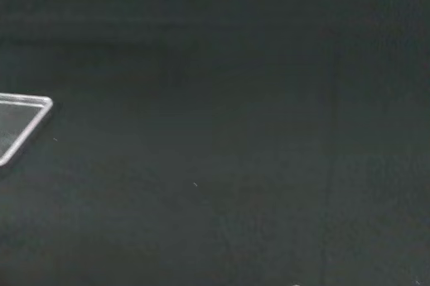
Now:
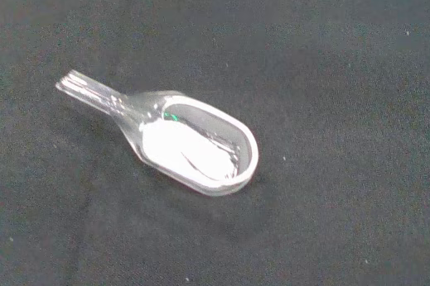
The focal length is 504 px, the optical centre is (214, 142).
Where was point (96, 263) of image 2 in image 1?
out of view
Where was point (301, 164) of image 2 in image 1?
out of view
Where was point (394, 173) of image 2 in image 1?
out of view
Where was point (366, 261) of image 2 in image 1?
out of view
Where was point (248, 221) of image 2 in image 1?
out of view
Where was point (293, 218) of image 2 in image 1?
out of view
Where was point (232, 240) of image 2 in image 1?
out of view
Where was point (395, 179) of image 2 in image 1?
out of view
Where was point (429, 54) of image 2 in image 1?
out of view
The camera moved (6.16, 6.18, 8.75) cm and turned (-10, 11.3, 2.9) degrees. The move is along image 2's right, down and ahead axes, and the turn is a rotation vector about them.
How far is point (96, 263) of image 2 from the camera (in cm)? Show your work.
Match in image 1: out of view, so can't triangulate
Depth by eye ≈ 20.7 cm
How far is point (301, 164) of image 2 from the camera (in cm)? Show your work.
Match in image 1: out of view, so can't triangulate
Depth by eye ≈ 23.8 cm
